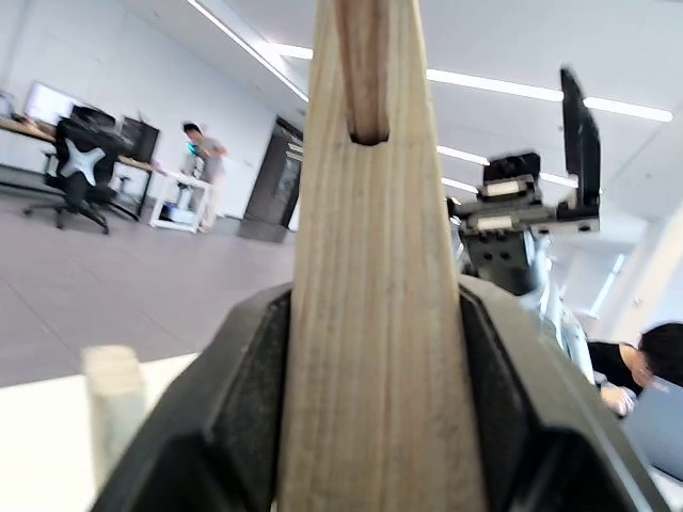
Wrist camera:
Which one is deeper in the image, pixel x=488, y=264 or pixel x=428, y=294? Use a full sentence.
Ranking pixel x=428, y=294 and pixel x=488, y=264 by depth, the farther comes out as pixel x=488, y=264.

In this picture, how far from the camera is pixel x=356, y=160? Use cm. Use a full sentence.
The image puts pixel x=356, y=160 at a depth of 8.8 cm.

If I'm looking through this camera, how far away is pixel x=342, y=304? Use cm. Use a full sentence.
The scene depth at pixel x=342, y=304 is 7.8 cm.

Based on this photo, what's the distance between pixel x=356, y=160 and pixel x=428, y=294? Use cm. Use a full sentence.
Between pixel x=356, y=160 and pixel x=428, y=294, the distance is 4.1 cm.

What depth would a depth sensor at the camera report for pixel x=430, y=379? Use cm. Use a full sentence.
From the viewpoint of this photo, pixel x=430, y=379 is 7.2 cm away.

